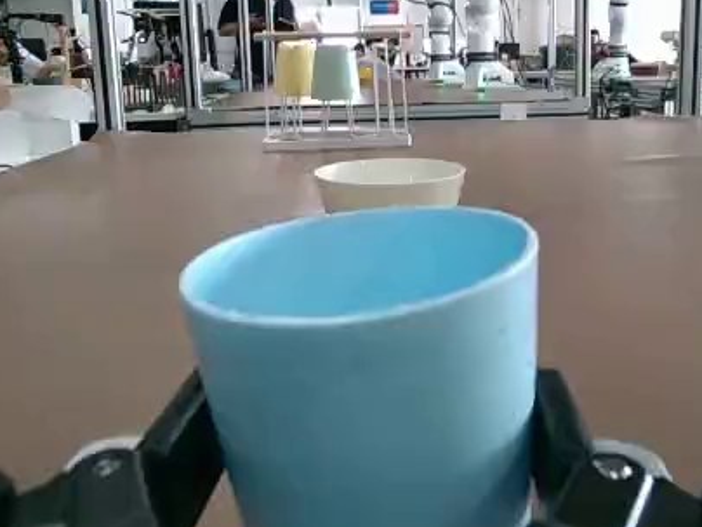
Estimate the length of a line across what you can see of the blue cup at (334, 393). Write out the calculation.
True size ≈ 5.7 cm
Edges: (207, 393), (532, 393)
Size in the image = 532 - 207 = 325 px
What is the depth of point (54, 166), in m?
0.896
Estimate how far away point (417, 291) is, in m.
0.169
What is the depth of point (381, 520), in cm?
11.0
